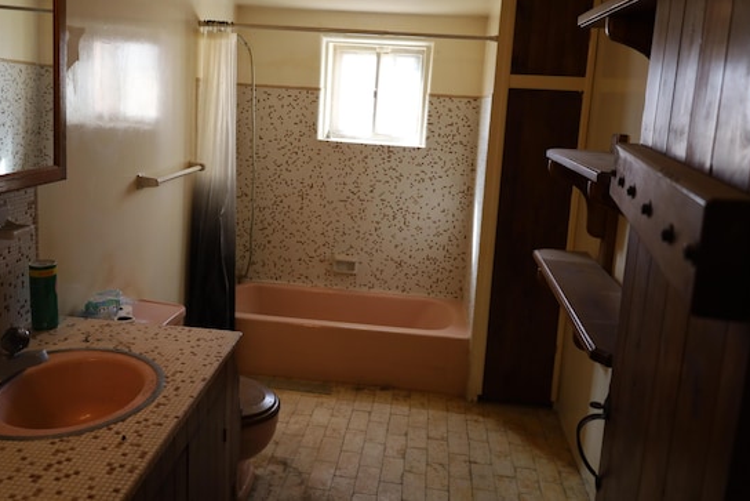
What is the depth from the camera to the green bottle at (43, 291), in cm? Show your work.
Edge pixels: (42, 259), (45, 331)
True size across the line of sight ≈ 20.9 cm
Apparent size = sqrt((45 - 42)^2 + (331 - 259)^2) = 72 px
Focal length ≈ 610 px
Distance from the camera = focal length * true size / apparent size = 610 * 20.9 / 72 = 177.1 cm
